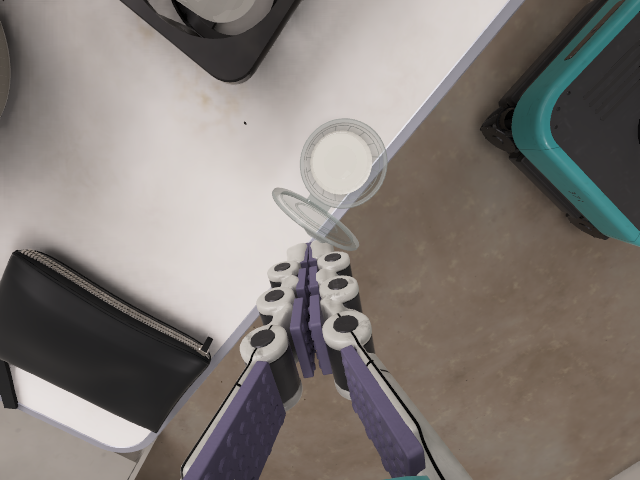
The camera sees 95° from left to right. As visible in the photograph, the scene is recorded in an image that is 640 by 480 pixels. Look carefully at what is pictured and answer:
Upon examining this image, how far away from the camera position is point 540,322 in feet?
3.60

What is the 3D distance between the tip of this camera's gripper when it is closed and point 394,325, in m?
1.03

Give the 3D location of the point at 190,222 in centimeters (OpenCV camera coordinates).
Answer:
(-10.7, -1.4, 24.3)

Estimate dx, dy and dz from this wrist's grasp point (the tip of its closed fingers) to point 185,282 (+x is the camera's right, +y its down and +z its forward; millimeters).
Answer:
(-116, 20, 112)

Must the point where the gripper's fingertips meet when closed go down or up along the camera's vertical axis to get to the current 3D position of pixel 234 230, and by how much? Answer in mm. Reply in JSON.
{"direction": "up", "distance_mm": 25}

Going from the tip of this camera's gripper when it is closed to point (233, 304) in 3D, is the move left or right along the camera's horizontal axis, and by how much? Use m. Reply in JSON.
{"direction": "left", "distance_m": 0.075}

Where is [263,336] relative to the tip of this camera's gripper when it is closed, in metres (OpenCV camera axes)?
(-0.014, 0.013, -0.058)

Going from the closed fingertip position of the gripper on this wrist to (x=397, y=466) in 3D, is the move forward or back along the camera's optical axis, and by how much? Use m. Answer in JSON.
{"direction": "back", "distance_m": 0.090}

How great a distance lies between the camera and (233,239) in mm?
248

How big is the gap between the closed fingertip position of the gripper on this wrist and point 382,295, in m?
0.95

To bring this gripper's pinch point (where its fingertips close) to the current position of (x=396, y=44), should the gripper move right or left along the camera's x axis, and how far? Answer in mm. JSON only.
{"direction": "right", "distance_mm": 57}

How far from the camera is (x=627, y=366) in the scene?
1.17 m

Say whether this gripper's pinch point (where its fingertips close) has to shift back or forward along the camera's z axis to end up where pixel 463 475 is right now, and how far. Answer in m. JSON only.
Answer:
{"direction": "back", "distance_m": 0.094}

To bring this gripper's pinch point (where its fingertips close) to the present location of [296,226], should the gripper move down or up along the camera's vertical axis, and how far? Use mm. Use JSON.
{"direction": "up", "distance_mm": 29}

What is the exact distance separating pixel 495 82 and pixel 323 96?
0.87 metres

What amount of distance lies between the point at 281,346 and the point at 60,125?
0.25 metres

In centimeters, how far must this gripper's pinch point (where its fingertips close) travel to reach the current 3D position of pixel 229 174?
12.7

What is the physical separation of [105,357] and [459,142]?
3.174 ft

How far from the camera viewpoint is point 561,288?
1.05 m

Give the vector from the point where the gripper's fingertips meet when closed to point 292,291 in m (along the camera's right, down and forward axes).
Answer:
(-0.007, 0.003, -0.035)
